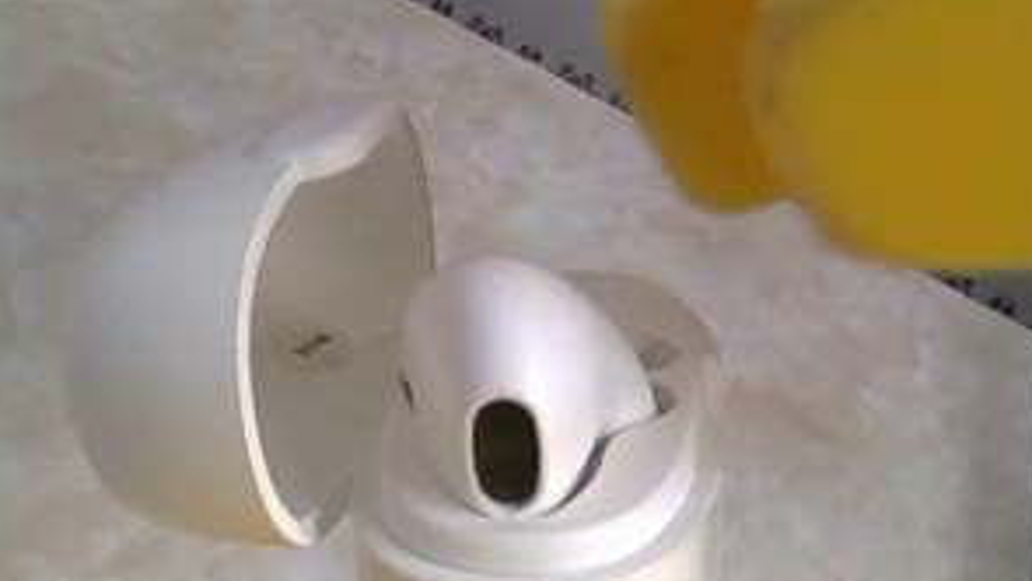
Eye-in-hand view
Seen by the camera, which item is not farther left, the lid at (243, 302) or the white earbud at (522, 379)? the white earbud
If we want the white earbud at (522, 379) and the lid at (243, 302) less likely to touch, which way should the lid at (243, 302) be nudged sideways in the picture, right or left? left
